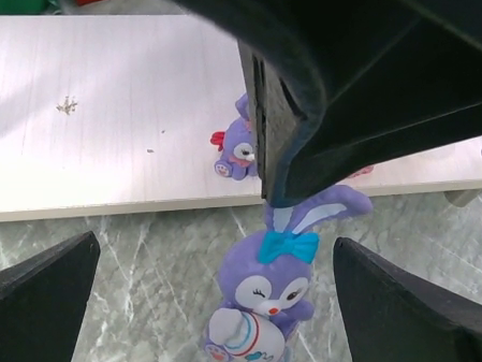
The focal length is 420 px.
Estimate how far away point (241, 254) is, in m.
0.157
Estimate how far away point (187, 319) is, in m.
0.323
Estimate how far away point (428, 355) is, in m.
0.078
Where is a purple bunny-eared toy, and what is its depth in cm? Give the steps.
Position in the image: (264, 276)
Edge pixels: (233, 246), (308, 287)
Apparent size = √((308 − 233)² + (287 − 246)²) = 85 px
Actual size ≈ 3.2 cm
Distance = focal length × actual size ÷ apparent size = 420 × 3.2 ÷ 85 = 15.8 cm
